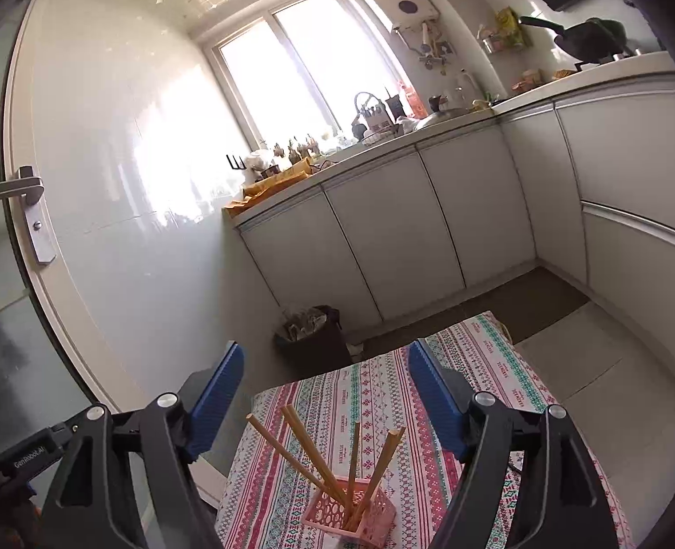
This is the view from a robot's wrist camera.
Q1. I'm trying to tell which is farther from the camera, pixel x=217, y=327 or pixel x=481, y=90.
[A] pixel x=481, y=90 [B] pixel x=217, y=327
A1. [A] pixel x=481, y=90

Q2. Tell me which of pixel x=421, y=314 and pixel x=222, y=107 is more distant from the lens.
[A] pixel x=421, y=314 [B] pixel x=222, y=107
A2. [B] pixel x=222, y=107

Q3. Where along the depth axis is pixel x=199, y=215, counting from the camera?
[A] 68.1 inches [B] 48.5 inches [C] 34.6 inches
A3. [C] 34.6 inches

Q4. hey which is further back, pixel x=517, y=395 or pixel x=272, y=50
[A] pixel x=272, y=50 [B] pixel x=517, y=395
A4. [A] pixel x=272, y=50

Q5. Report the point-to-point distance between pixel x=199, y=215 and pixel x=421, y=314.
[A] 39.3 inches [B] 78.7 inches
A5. [A] 39.3 inches

